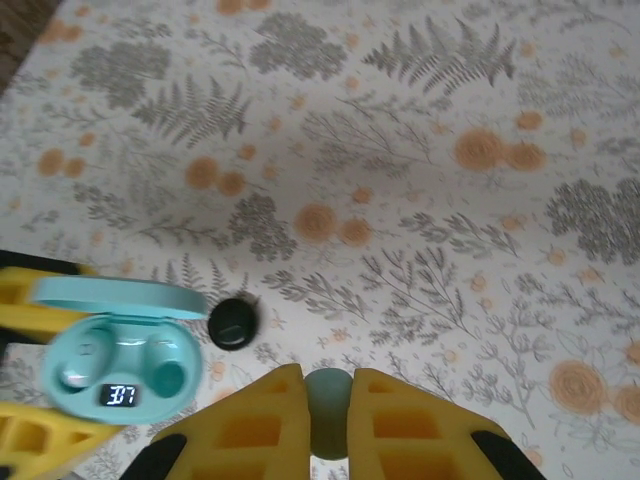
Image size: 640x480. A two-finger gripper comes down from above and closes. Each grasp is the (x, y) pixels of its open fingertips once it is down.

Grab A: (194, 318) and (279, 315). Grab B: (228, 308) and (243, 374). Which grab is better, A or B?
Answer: A

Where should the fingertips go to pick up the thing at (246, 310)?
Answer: [[227, 362], [243, 289]]

